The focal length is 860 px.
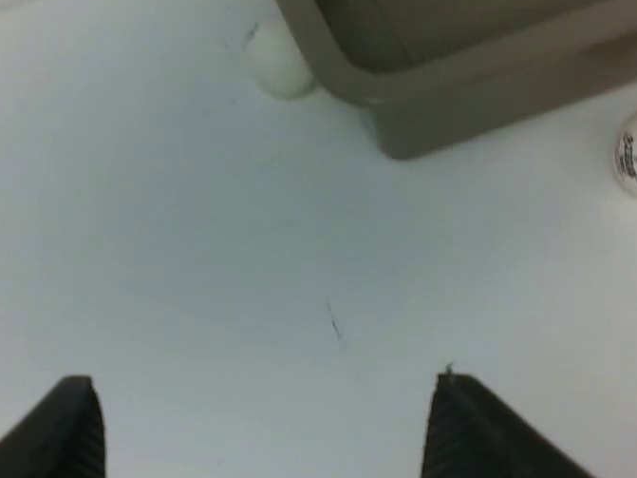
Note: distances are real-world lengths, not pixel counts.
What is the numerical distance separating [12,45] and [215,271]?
0.202 m

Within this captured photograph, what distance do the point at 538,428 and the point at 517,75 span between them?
0.144m

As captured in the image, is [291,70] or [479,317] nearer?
[479,317]

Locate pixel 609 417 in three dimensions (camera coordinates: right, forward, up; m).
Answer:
(0.115, 0.354, -0.071)

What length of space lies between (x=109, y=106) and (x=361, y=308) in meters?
0.182

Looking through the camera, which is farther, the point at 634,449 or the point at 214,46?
the point at 214,46

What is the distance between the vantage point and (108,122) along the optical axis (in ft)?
1.485

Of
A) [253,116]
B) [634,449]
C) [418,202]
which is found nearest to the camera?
[634,449]

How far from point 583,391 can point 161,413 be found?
0.573ft

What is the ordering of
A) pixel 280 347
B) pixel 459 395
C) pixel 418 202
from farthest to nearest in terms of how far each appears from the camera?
1. pixel 418 202
2. pixel 280 347
3. pixel 459 395

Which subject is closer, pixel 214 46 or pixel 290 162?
pixel 290 162

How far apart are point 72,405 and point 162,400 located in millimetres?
275

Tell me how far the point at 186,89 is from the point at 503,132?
167mm

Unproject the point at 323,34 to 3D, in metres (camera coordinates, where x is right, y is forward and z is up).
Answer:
(0.002, 0.345, 0.082)

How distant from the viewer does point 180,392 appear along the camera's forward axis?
0.371 m

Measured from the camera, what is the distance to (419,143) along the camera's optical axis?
40.3 cm

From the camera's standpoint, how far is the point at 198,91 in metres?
0.458

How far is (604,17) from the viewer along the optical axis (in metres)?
0.335

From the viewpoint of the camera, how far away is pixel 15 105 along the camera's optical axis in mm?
464

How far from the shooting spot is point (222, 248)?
0.407m

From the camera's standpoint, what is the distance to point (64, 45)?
484 millimetres

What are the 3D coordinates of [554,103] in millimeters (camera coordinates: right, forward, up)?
(111, 417, 64)

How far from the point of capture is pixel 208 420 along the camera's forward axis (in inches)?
14.34
